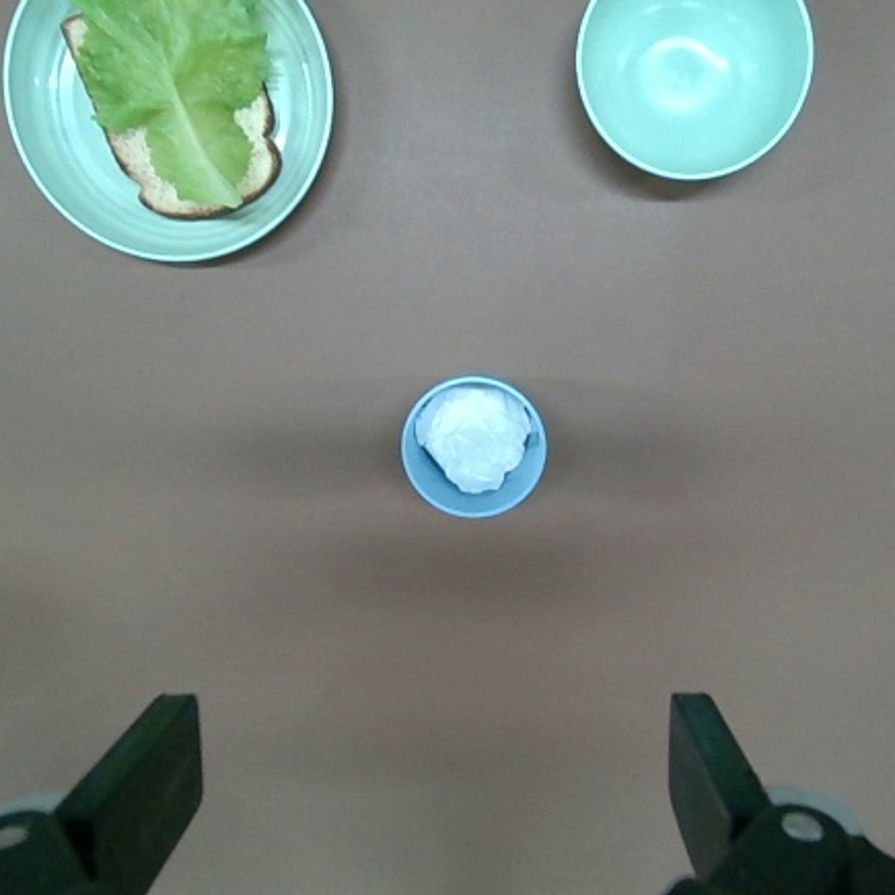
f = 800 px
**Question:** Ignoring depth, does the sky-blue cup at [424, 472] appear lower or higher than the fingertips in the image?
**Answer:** In the image, the sky-blue cup at [424, 472] appears higher than the fingertips.

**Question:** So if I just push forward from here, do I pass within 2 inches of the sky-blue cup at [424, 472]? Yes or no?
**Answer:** Yes.

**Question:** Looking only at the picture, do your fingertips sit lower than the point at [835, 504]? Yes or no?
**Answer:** Yes.

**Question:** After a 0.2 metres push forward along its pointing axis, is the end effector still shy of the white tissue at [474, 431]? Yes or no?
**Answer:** Yes.

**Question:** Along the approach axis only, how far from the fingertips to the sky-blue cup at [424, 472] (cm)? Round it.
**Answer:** Depth-wise, along the approach, the sky-blue cup at [424, 472] lies in front of the fingers by 33 centimetres.

